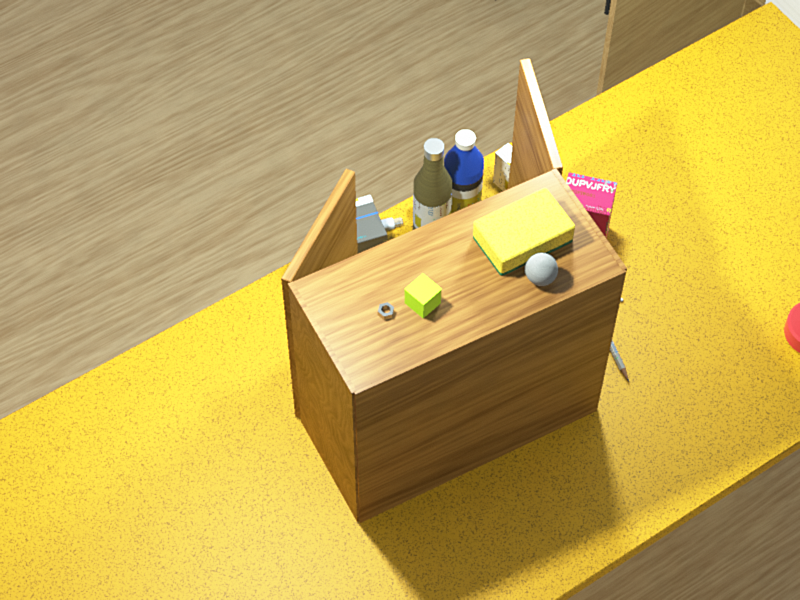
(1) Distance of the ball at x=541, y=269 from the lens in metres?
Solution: 2.20 meters.
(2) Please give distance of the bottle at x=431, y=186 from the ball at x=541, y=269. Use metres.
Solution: 0.44 meters.
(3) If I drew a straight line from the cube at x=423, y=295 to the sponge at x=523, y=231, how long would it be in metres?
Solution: 0.17 meters.
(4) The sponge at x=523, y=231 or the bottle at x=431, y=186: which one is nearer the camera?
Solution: The sponge.
